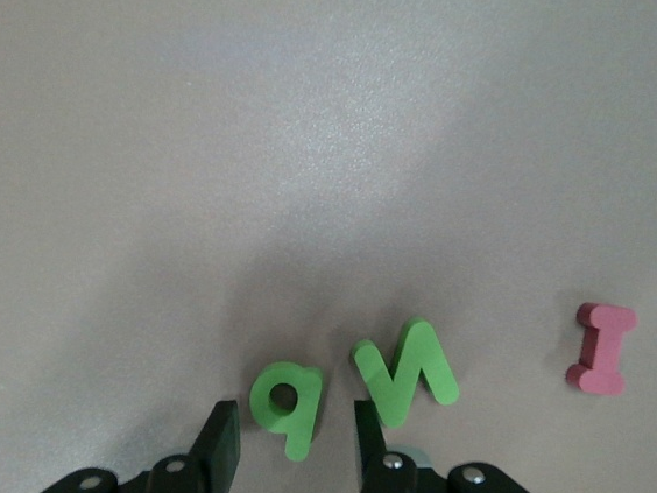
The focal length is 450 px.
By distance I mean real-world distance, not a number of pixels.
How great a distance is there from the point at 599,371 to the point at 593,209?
0.059 meters

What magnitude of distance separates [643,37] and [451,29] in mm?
70

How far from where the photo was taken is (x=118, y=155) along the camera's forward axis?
6.23 inches

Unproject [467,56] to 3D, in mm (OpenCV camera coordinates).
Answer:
(49, -67, 161)

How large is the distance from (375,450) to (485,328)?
0.068 m

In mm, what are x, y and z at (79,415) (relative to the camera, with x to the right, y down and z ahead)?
(-91, 62, 161)

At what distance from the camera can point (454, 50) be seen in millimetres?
161

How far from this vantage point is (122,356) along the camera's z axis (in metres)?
0.161

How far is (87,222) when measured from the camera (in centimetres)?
15.9

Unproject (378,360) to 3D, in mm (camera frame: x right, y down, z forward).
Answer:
(17, 40, 158)

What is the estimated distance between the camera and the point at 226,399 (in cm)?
16.3

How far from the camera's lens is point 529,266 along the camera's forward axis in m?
0.165

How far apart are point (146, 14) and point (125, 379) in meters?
0.129

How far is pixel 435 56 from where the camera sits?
6.34 inches

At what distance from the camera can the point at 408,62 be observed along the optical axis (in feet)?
0.527

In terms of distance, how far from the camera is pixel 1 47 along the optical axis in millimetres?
155

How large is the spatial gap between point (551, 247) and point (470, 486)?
0.318 ft

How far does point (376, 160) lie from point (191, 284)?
8.0 centimetres
